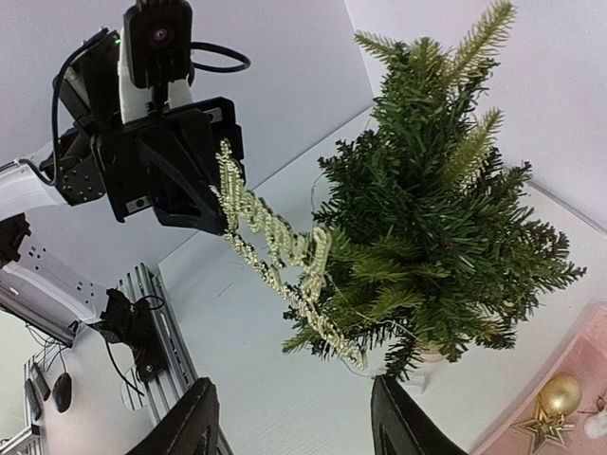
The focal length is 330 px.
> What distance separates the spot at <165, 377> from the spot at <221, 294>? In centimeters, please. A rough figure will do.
That's roughly 20 cm.
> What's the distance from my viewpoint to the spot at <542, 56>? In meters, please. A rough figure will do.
The depth is 0.34 m.
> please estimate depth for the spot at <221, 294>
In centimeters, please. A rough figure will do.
Around 63 cm.
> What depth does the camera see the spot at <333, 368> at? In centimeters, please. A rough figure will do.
Depth: 46 cm.
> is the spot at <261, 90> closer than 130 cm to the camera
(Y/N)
Y.
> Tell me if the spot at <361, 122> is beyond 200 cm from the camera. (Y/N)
N.
